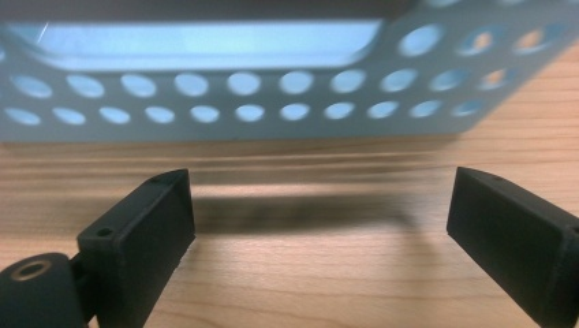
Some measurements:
Along the camera's viewing axis, the point at [368, 144] is 5.0 in out.
Of the point at [67, 163] and the point at [489, 233], the one sitting further away is the point at [67, 163].
Of the point at [316, 289] and the point at [520, 48], the one sitting further away is the point at [316, 289].
Between the point at [418, 94] and the point at [400, 12], the one closer to the camera is the point at [400, 12].
The point at [67, 163] lies at a distance from the point at [400, 12] of about 5.4 in.
